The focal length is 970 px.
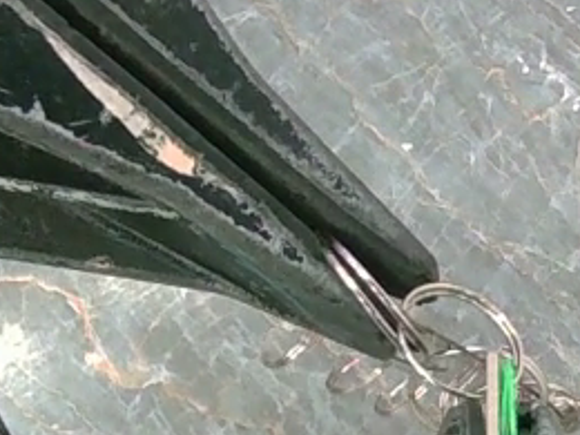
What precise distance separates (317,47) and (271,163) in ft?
1.166

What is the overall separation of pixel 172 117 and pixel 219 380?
1.046 feet

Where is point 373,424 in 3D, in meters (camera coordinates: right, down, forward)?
(0.038, 0.093, 0.430)

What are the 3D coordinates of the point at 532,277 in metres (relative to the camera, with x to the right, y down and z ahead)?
(0.115, 0.028, 0.450)

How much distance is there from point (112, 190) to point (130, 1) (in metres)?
0.029

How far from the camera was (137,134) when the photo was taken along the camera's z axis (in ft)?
0.403

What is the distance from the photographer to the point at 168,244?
0.155 meters

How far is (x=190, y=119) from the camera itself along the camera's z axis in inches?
5.03

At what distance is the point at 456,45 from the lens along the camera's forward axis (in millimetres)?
481

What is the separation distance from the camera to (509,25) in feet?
1.593

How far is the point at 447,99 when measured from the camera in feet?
1.554

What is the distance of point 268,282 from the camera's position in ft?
0.476

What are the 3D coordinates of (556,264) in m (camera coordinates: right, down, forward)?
(0.128, 0.022, 0.452)

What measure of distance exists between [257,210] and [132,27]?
27mm

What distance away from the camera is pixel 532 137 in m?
0.469

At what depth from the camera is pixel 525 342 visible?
442 millimetres
